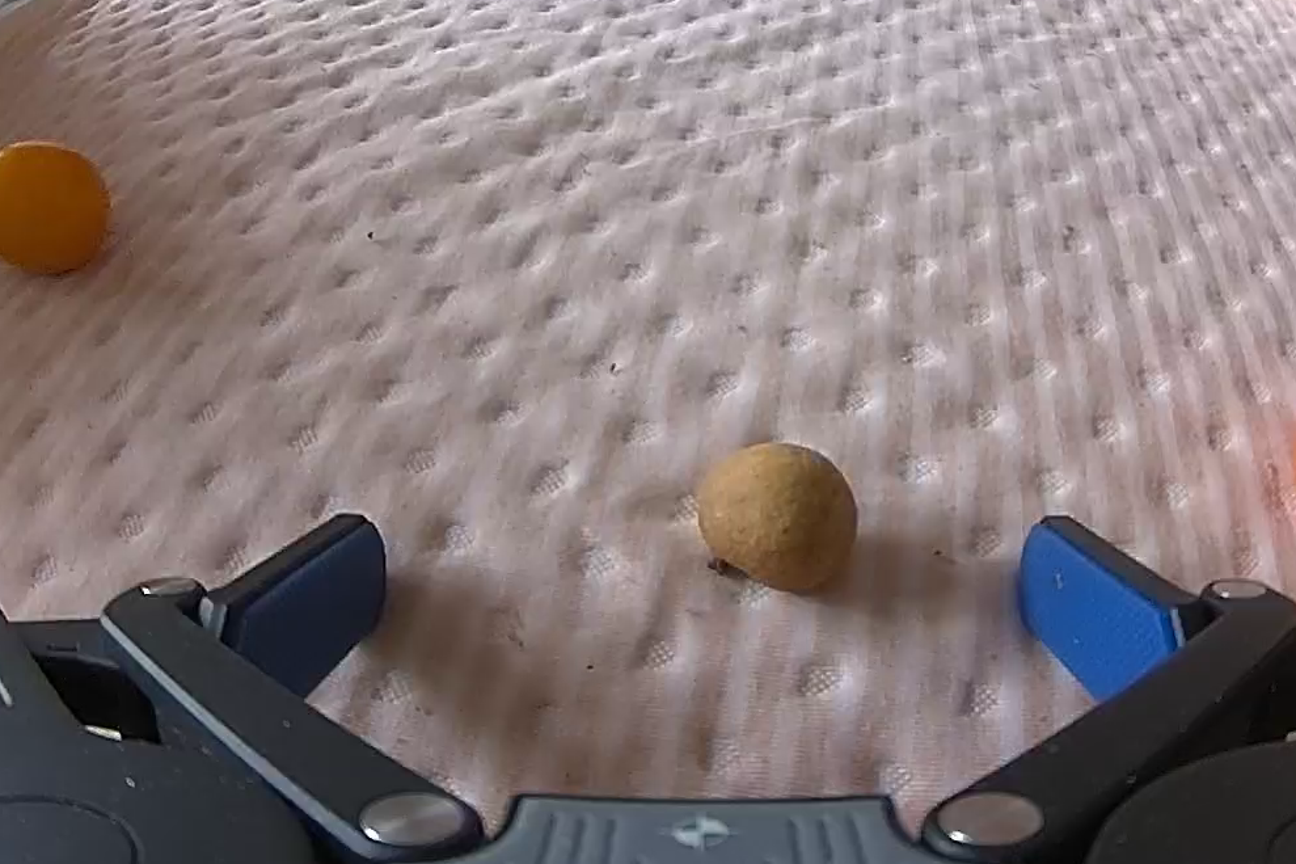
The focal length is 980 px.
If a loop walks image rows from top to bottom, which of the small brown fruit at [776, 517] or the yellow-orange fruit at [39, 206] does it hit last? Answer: the small brown fruit
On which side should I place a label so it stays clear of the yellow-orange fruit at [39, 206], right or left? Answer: right
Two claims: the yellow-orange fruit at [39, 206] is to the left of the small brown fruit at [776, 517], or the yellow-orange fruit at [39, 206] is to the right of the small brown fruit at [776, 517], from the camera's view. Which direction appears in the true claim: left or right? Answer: left
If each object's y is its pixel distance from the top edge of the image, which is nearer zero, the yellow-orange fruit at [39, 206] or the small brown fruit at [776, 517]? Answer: the yellow-orange fruit
